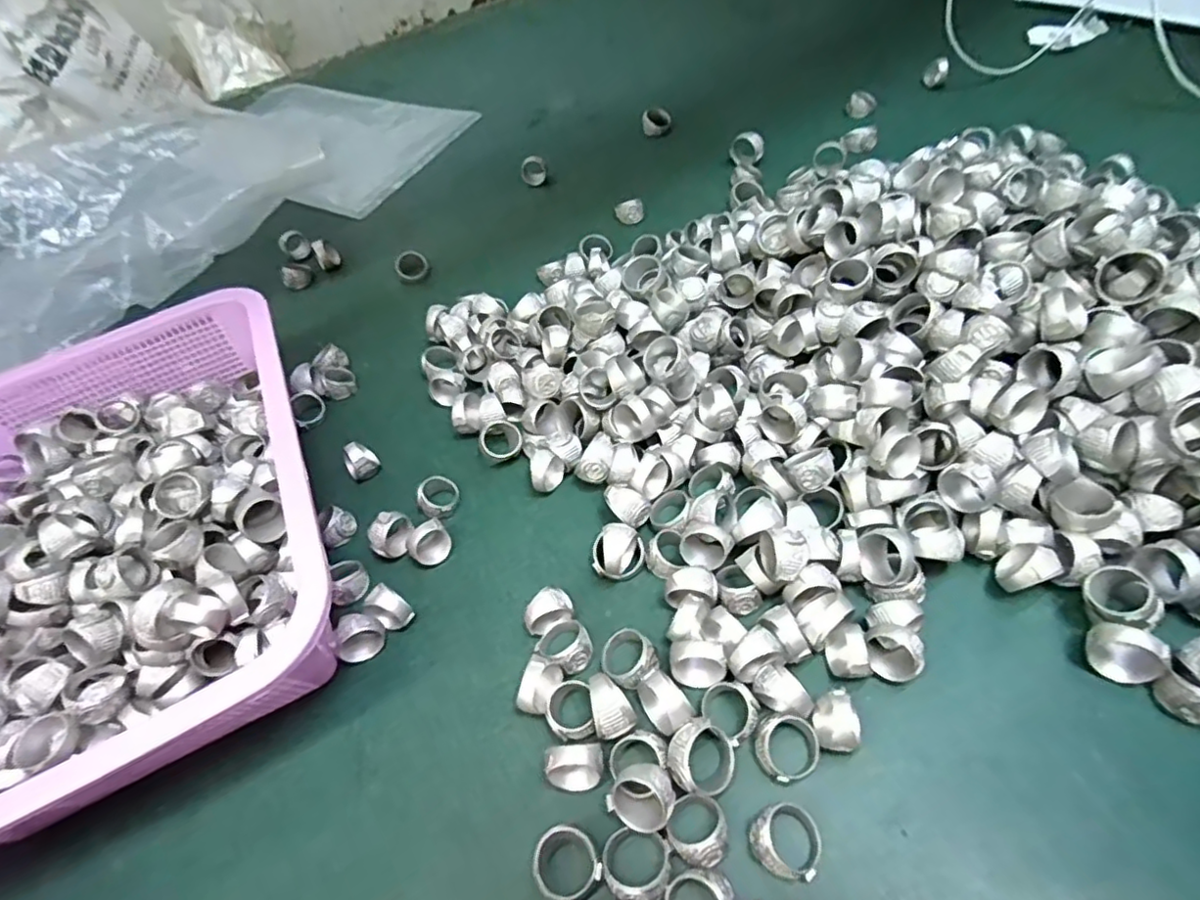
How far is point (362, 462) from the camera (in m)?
0.395
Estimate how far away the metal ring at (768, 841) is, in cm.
24.6
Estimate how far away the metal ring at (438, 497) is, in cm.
37.9
